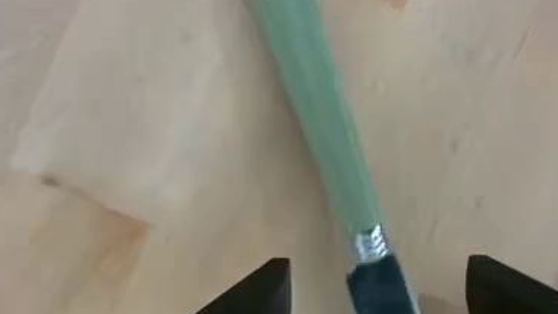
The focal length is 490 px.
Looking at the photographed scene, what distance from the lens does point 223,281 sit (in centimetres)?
15.2

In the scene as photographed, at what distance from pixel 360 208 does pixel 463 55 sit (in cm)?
6.1

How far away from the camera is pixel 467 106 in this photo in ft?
0.52

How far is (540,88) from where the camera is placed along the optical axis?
15.9 centimetres

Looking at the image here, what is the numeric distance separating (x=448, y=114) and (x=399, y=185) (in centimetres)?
2.8

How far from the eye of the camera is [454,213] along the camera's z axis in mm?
156

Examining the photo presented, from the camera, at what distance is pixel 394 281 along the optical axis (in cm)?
14.3

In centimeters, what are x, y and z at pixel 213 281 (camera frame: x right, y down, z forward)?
(-2.0, 3.8, 15.2)

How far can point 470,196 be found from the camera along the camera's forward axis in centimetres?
15.7

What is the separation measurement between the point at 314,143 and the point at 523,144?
0.07 meters

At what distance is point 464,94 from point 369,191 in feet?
0.15

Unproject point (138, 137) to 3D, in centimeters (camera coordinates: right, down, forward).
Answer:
(-4.0, -0.5, 15.2)

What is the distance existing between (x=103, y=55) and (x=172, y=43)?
0.02 metres

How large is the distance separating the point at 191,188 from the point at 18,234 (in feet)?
0.16

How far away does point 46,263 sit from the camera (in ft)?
0.49

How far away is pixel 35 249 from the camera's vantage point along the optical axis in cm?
15.0

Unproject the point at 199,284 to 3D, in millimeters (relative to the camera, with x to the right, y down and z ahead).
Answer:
(-24, 39, 152)

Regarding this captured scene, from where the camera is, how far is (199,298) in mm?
152
